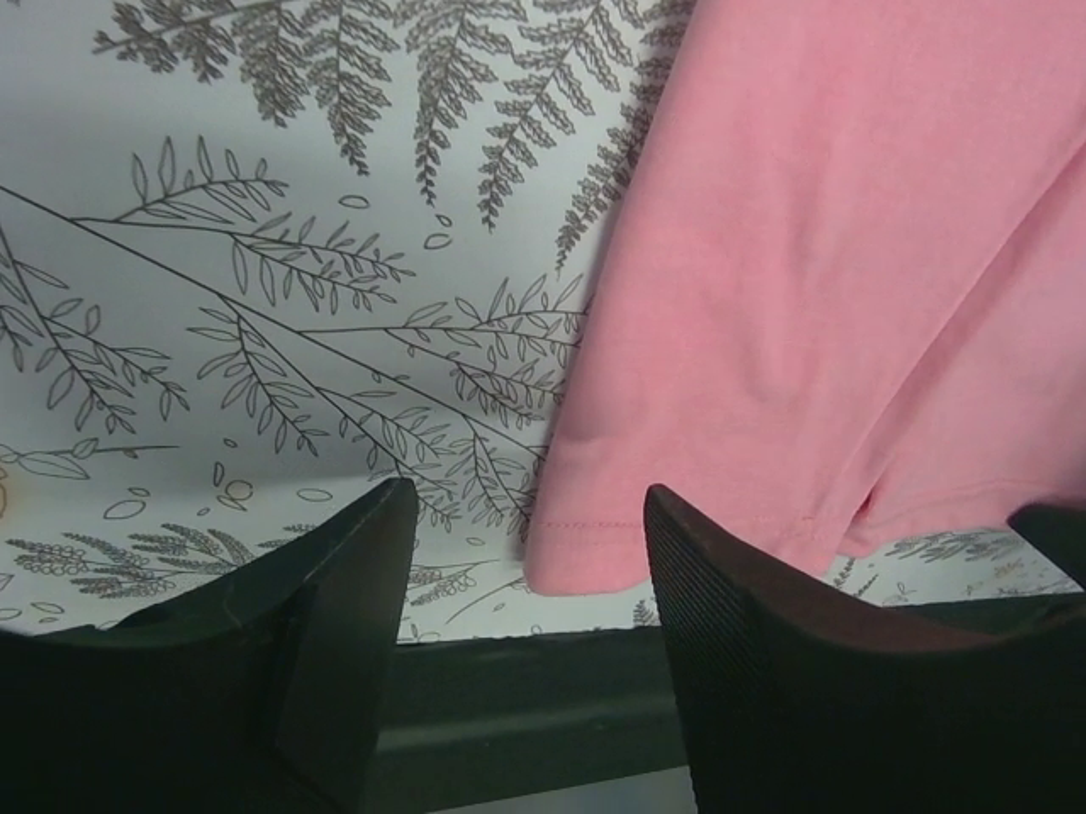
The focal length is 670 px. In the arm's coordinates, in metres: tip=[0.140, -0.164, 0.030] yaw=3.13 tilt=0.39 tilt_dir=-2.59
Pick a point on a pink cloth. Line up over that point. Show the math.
Pink cloth: at (835, 340)
Going straight down, the gripper lands at: (500, 442)
Offset right in the picture ≈ 0.092 m
Offset up in the picture ≈ 0.014 m
Picture right, in the arm's axes = (cos(yaw), sin(yaw)) = (cos(3.13), sin(3.13)) = (-1.000, 0.012)
Picture up, in the arm's axes = (-sin(yaw), cos(yaw)) = (-0.012, -1.000)
Move = offset right × picture right + offset up × picture up = 0.092 × (-1.000, 0.012) + 0.014 × (-0.012, -1.000) = (-0.092, -0.013) m
Goal = tip + move = (0.140, -0.164) + (-0.092, -0.013) = (0.048, -0.177) m
Length of the move = √((-0.092)² + (-0.013)²) = 0.093 m
Lined up before moving (within 0.02 m)? 0.093 ≥ 0.02, so no
